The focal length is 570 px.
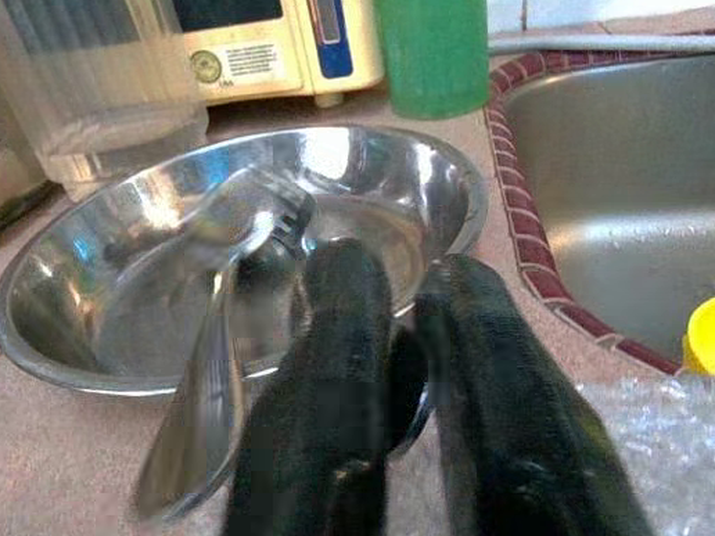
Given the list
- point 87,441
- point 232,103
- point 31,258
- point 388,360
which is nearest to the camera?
point 388,360

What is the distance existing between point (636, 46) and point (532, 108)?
0.279ft

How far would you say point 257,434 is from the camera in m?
0.062

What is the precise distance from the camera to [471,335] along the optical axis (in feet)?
0.239

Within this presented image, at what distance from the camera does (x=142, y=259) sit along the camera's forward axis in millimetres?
226

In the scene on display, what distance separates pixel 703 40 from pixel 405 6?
0.224 meters

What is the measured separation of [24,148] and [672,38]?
1.339 feet

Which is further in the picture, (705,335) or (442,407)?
(705,335)

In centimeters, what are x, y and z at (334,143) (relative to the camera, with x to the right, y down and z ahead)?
(-1.0, -5.5, 24.5)

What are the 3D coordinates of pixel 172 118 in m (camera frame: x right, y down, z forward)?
(-0.100, -0.081, 0.297)

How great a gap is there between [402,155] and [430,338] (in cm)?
15.6

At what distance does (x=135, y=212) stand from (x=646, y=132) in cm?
35.9

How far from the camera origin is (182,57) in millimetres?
311

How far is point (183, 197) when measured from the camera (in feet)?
0.795

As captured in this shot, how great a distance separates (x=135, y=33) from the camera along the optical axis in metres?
0.278

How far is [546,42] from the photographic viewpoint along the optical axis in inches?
15.32

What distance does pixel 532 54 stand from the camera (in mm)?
393

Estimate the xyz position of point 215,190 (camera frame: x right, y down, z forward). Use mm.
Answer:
(-62, -34, 244)

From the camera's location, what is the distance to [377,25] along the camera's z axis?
1.011ft

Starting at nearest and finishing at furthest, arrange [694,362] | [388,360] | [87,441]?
[388,360] → [87,441] → [694,362]

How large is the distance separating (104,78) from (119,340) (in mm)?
147

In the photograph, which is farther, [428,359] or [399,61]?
[399,61]

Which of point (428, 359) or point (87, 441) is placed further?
point (87, 441)
